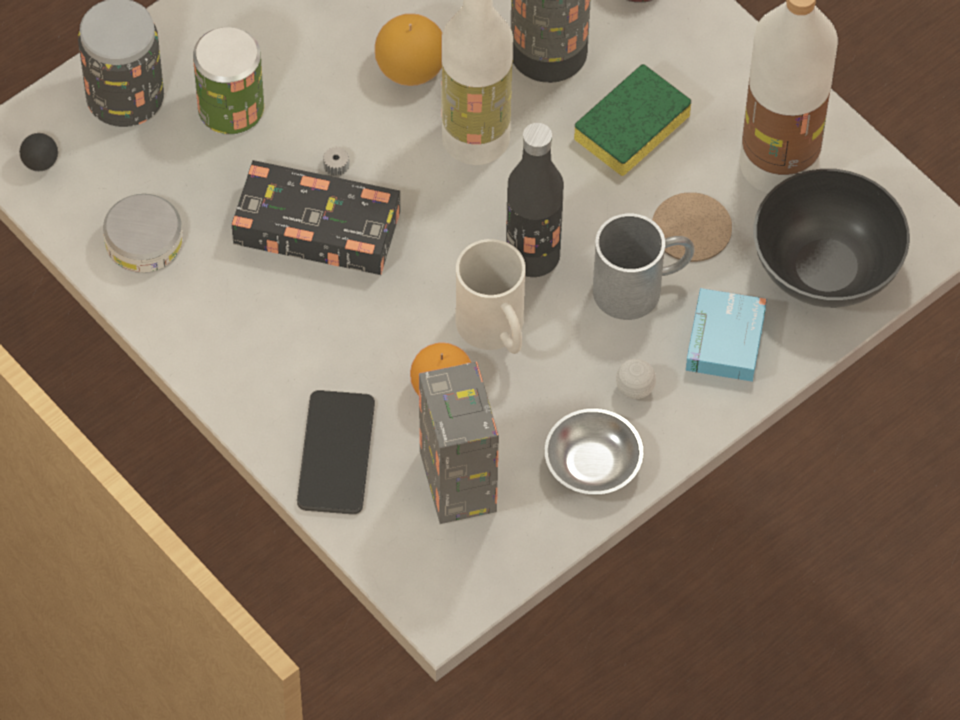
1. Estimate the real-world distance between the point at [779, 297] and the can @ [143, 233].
I get 2.3ft.
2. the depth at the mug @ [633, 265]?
That's 13.9ft.
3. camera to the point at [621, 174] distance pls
14.1ft.
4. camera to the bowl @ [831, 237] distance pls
The depth is 14.0ft.
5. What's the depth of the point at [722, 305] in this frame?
The point at [722, 305] sits about 13.7ft away.
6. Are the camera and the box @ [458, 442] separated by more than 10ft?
yep
